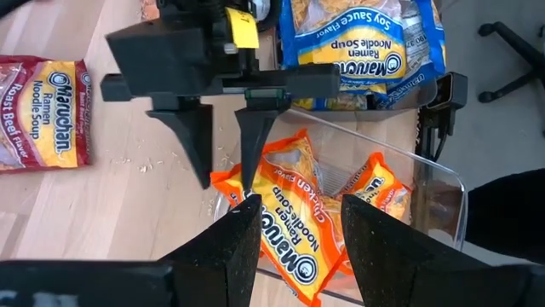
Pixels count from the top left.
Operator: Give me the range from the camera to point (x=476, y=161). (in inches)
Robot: 53.0
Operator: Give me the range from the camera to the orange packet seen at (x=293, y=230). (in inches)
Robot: 9.2
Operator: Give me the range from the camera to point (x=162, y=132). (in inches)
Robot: 14.0
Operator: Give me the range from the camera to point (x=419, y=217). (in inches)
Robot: 15.1
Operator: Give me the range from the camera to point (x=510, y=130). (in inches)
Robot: 55.7
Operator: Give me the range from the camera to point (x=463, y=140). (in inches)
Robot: 53.4
